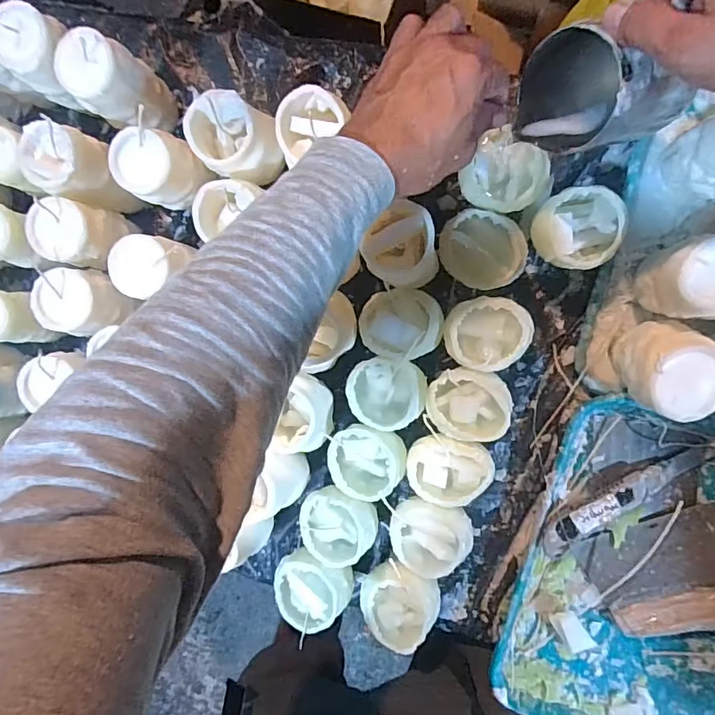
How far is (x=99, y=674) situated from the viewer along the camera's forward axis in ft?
0.518

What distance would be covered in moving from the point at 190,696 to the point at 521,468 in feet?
4.245

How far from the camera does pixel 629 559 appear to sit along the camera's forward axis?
474mm

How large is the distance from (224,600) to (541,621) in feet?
3.399

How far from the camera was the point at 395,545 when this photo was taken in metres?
0.460

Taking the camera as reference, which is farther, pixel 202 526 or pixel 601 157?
pixel 601 157

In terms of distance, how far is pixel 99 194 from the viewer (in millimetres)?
466

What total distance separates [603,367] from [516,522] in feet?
0.594

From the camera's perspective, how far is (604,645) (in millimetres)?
487

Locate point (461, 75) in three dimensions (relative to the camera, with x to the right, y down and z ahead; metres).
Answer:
(0.063, -0.172, 0.289)

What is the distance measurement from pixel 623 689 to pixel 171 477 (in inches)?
20.96

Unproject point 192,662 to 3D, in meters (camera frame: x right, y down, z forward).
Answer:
(-0.448, 0.828, 1.289)

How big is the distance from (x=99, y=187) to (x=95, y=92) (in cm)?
8.3

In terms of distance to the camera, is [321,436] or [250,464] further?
[321,436]

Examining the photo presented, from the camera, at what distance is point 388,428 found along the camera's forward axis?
0.456 metres

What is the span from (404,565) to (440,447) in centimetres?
11.9

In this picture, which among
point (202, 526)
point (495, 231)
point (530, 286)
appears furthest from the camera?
point (530, 286)

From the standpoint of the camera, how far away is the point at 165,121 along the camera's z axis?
19.78 inches

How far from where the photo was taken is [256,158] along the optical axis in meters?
0.437

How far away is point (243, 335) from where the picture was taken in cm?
23.8

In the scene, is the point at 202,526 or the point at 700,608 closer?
the point at 202,526

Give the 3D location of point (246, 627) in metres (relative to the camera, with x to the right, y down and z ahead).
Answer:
(-0.300, 0.729, 1.283)

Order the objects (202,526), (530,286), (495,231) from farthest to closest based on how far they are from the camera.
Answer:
(530,286)
(495,231)
(202,526)
